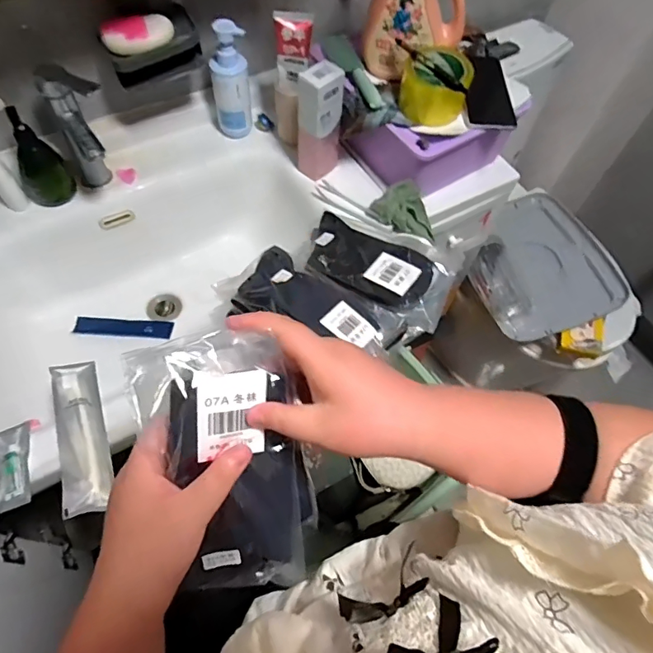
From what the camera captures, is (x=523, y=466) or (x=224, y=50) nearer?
(x=523, y=466)

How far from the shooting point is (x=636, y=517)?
9.10 inches

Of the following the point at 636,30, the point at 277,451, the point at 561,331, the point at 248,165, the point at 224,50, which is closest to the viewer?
the point at 277,451

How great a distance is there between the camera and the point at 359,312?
1.806 feet

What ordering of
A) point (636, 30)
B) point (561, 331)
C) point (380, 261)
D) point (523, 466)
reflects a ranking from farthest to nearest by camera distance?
point (636, 30) > point (561, 331) > point (380, 261) > point (523, 466)

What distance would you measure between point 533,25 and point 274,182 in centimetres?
75.8

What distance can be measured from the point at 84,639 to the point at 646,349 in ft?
5.92

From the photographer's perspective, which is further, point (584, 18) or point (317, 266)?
point (584, 18)

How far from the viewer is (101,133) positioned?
2.521 ft

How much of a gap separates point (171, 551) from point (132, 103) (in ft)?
2.51

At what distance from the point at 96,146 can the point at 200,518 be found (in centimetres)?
56.5

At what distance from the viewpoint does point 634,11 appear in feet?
3.65

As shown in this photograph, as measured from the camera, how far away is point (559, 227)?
1.14 metres

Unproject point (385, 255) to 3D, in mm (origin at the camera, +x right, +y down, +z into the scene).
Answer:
(73, -89, 583)

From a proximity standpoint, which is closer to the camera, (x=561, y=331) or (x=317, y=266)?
(x=317, y=266)

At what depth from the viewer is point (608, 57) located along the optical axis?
1.23 m

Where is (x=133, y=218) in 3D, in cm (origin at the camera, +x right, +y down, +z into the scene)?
(-32.9, -18.4, 80.1)

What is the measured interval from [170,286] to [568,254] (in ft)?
2.90

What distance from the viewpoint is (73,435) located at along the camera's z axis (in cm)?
55.2

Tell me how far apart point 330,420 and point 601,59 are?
4.680 feet

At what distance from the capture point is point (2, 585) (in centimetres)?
62.1

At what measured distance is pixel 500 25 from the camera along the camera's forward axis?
1105 millimetres

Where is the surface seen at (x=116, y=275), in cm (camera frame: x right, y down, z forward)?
(-36.4, -8.8, 81.4)
